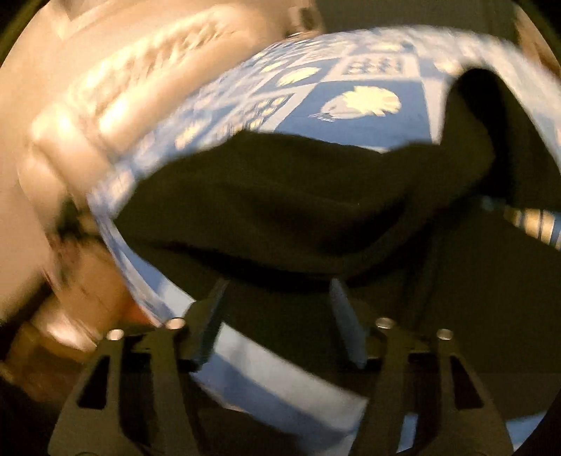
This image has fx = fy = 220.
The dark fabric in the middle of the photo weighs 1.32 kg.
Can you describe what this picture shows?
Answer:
A wrist or hand-held camera looks past two dark gripper jaws at black garments laid on blue bedding with a white and yellowish pattern, with a blurry pale padded edge and a brown surface on the left.
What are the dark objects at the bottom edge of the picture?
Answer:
They are the fingers of the gripper, with small round metal fasteners on them.
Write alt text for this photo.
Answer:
Dark clothing lies spread over a blue and white patterned sheet, with dark gripper fingers in the foreground.
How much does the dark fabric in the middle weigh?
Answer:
1.32 kg
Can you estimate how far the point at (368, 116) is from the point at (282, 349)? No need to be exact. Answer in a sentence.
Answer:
They're about 263mm apart.
